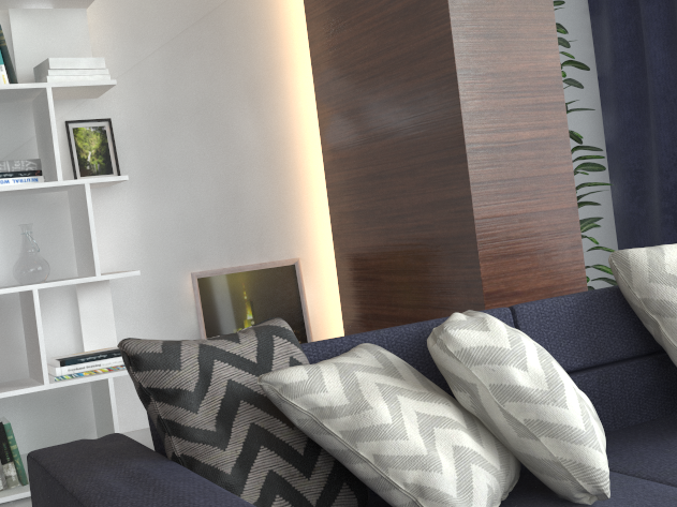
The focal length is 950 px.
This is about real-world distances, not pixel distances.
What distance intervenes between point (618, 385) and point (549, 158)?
1373mm

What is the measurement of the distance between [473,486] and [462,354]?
234 mm

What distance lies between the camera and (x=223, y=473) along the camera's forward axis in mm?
1446

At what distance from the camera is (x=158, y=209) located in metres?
3.88

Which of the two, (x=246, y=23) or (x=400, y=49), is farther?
(x=246, y=23)

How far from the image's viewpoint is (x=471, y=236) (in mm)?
3216

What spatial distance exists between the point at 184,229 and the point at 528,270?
1.46 m

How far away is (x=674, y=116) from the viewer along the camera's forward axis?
14.6 ft

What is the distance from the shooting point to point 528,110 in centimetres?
331

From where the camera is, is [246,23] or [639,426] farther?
[246,23]

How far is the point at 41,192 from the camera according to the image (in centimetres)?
360

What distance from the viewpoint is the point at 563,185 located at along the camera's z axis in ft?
11.1

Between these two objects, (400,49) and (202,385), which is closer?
(202,385)

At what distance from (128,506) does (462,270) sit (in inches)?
86.5

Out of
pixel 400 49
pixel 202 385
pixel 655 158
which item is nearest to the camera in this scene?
pixel 202 385

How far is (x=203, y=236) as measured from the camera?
3.97 meters

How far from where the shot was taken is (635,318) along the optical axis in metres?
2.21

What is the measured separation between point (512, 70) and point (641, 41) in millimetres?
1632

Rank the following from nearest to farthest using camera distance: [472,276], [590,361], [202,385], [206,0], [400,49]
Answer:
[202,385] → [590,361] → [472,276] → [400,49] → [206,0]

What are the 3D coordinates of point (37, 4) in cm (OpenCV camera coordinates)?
(-115, -95, 358)

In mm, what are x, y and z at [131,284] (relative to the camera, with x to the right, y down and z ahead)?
(-837, 125, 3819)

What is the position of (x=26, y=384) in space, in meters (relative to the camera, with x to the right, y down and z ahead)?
(-1.13, 0.47, 3.43)

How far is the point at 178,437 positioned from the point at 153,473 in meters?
0.11
